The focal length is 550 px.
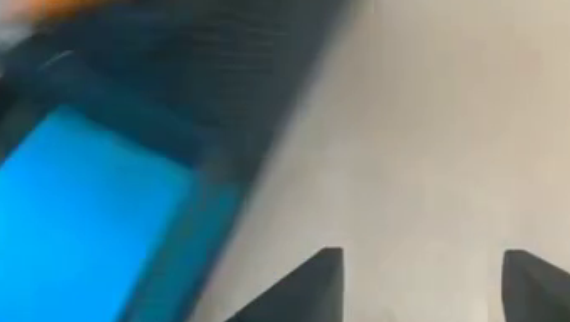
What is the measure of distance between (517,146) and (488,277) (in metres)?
0.051

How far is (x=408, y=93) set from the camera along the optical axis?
20.8 centimetres

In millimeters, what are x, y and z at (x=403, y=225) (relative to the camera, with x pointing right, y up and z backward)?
(42, -23, -189)

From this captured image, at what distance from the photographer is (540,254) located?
0.588 feet

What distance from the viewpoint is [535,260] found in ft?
0.303

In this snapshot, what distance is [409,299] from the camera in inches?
7.06

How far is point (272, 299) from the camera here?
0.082m

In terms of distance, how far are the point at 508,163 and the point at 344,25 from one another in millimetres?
85

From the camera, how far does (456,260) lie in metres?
0.182

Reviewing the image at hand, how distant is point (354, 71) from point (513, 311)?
0.446ft

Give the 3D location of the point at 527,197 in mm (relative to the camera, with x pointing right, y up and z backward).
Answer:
(88, -13, -187)

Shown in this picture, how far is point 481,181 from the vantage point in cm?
19.2

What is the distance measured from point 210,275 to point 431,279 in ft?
0.247

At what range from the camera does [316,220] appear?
19.4cm

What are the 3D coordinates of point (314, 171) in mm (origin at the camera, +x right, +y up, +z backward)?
(11, -4, -201)

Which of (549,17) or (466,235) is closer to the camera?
(466,235)

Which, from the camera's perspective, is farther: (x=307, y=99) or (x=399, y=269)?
(x=307, y=99)

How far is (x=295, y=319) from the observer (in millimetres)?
74

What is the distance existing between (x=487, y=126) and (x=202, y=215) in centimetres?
10.8

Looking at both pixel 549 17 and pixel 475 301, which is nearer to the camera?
pixel 475 301

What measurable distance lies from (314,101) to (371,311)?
0.266 ft
